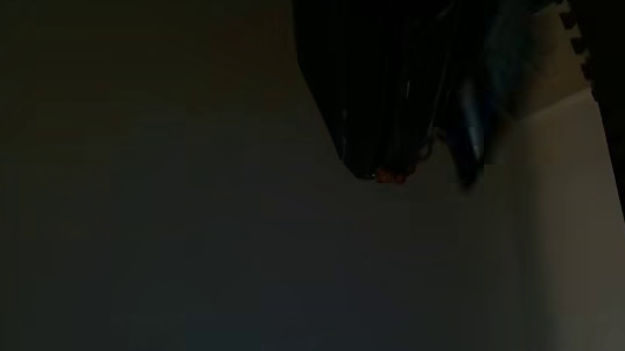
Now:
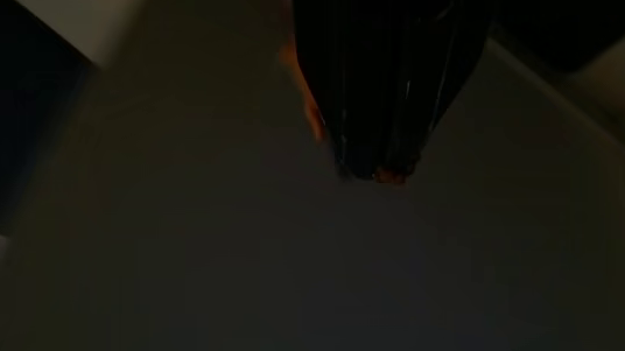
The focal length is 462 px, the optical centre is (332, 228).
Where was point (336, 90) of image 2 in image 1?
on the gripper
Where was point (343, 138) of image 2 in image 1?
on the gripper
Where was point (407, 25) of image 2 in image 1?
on the gripper
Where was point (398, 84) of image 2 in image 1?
on the gripper
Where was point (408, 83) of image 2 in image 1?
on the gripper
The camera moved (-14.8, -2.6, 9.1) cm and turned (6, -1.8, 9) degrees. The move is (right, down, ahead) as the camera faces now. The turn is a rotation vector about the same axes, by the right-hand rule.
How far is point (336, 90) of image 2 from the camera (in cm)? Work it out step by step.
Match in image 1: it moves with the camera, so can't triangulate
Estimated depth ≈ 8.1 cm
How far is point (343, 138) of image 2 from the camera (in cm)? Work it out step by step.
Match in image 1: it moves with the camera, so can't triangulate
Estimated depth ≈ 9.1 cm
